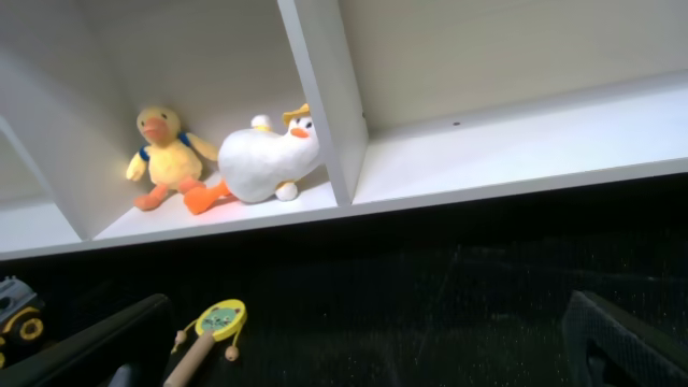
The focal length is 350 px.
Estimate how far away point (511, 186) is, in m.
0.29
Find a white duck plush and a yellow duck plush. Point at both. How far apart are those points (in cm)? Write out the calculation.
White duck plush: at (266, 160), depth ≈ 34.4 cm
Yellow duck plush: at (168, 156), depth ≈ 45.0 cm
Offset across the image ≈ 15.0 cm
Depth offset = 45.0 - 34.4 = 10.6 cm
Total distance = sqrt(offset across the image^2 + depth offset^2) = sqrt(15.0^2 + 10.6^2) = 18.4 cm
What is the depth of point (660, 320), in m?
0.24
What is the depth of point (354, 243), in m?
0.42
